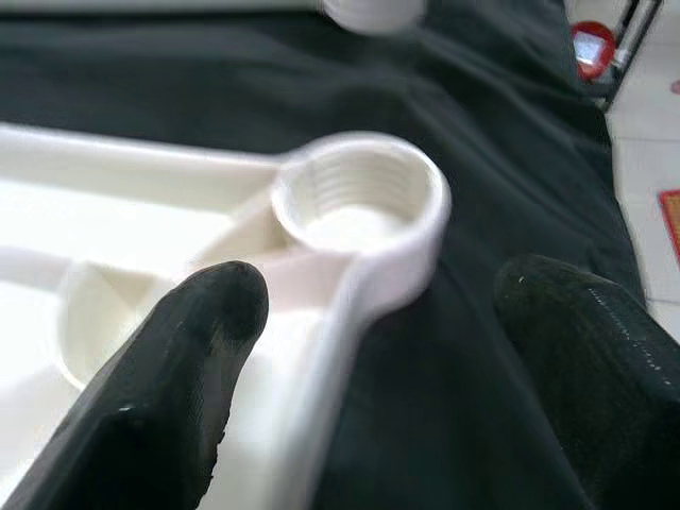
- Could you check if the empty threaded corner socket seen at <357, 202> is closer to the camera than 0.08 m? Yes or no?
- No.
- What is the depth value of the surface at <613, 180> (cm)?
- The surface at <613, 180> lies at roughly 18.5 cm from the camera.
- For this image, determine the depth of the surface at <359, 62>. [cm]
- The surface at <359, 62> appears at a camera distance of 23.5 cm.
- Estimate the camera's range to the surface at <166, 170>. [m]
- From the lens, the surface at <166, 170> is about 0.167 m away.
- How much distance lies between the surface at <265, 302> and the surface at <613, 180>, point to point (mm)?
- Measured point to point, the surface at <265, 302> and the surface at <613, 180> are 165 mm apart.
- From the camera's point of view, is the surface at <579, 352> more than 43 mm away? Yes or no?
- Yes.
